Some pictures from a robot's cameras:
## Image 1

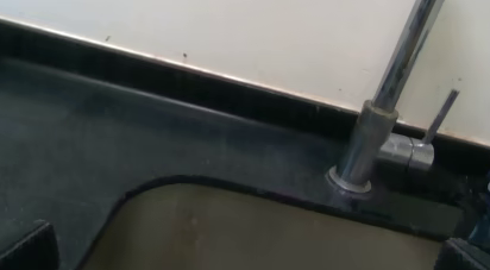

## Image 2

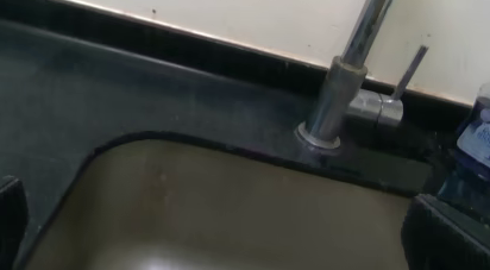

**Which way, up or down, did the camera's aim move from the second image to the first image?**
up

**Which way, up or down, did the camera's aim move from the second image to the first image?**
up

